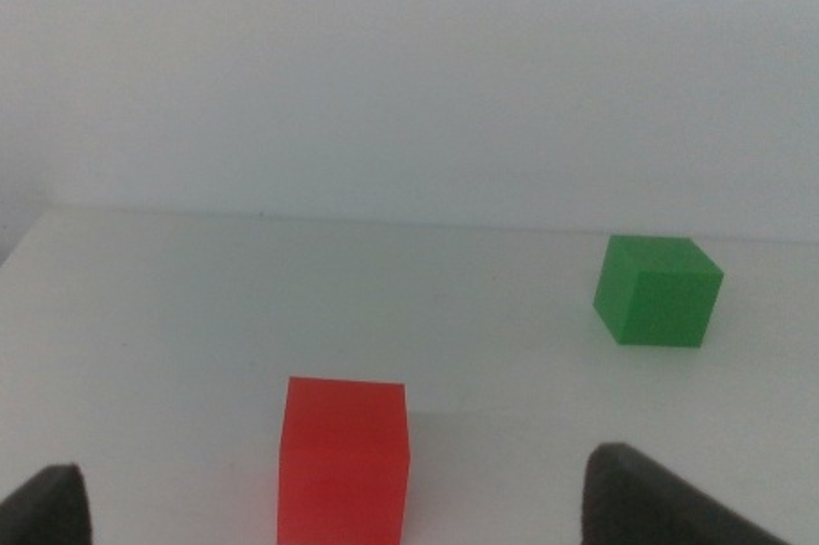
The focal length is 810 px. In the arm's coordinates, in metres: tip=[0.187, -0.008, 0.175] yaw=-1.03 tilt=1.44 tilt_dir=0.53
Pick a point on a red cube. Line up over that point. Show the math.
Red cube: at (346, 466)
Going straight down, the gripper lands: below the picture
Error right in the picture ≈ 0.018 m
Error up in the picture ≈ 0.165 m
Picture right, in the arm's axes = (cos(yaw), sin(yaw)) = (cos(-1.03), sin(-1.03)) = (0.515, -0.857)
Picture up, in the arm's axes = (-sin(yaw), cos(yaw)) = (0.857, 0.515)
Move = error right × picture right + error up × picture up = 0.018 × (0.515, -0.857) + 0.165 × (0.857, 0.515) = (0.151, 0.070) m
New position = tip + move = (0.187, -0.008) + (0.151, 0.070) = (0.338, 0.062) m
Length of the move = √(0.151² + 0.070²) = 0.166 m
Lined up before the move (within 0.02 m)? 0.166 ≥ 0.02, so no
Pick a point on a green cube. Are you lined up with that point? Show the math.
Green cube: at (657, 290)
Going straight down, the gripper lands: below the picture
Error right in the picture ≈ 0.207 m
Error up in the picture ≈ 0.337 m
Picture right, in the arm's axes = (cos(yaw), sin(yaw)) = (cos(-1.03), sin(-1.03)) = (0.515, -0.857)
Picture up, in the arm's axes = (-sin(yaw), cos(yaw)) = (0.857, 0.515)
Move = error right × picture right + error up × picture up = 0.207 × (0.515, -0.857) + 0.337 × (0.857, 0.515) = (0.395, -0.004) m
New position = tip + move = (0.187, -0.008) + (0.395, -0.004) = (0.582, -0.012) m
Length of the move = √(0.395² + (-0.004)²) = 0.395 m
Lined up (within 0.02 m)? 0.395 ≥ 0.02, so no
